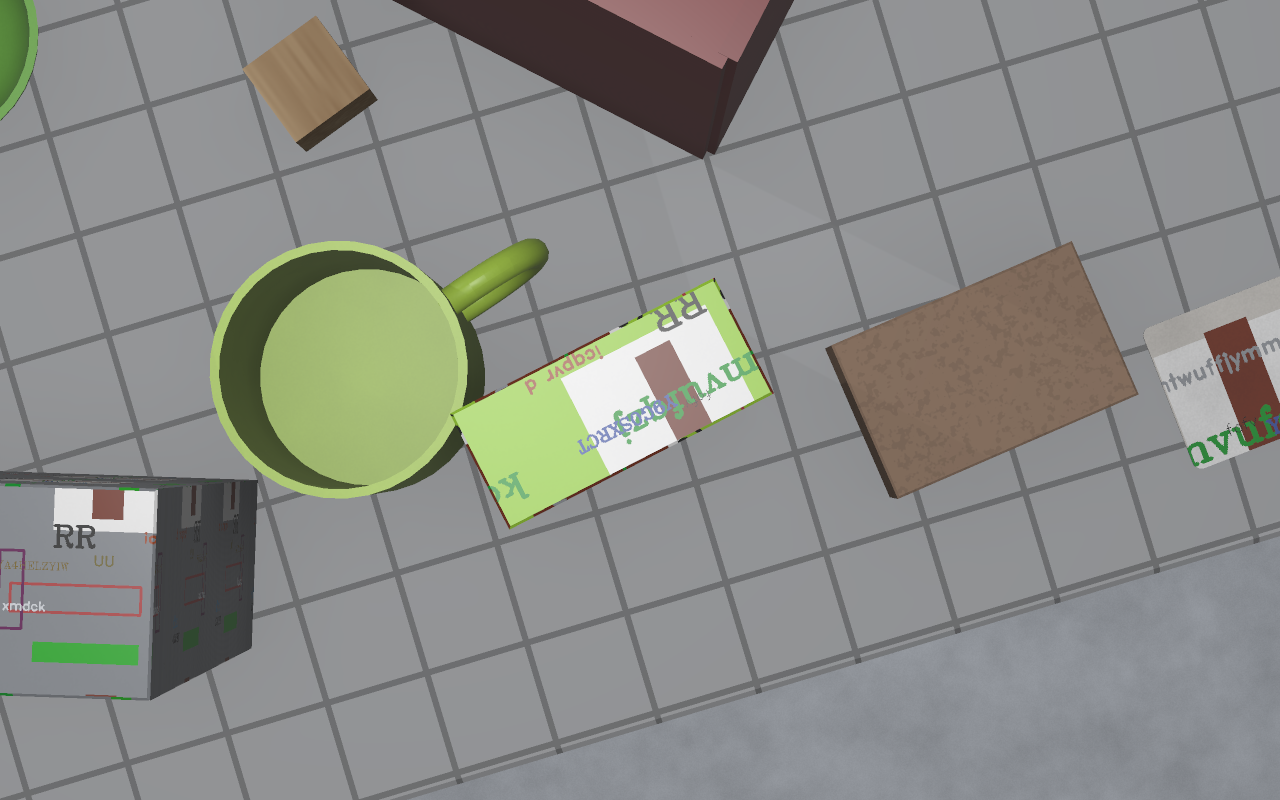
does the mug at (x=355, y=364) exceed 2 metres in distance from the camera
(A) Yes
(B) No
(B)
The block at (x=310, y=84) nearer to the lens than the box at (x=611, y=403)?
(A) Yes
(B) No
(B)
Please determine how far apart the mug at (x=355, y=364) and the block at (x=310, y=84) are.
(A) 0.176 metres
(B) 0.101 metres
(B)
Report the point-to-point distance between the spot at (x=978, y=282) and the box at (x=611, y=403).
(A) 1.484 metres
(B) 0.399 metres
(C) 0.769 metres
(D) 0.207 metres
(D)
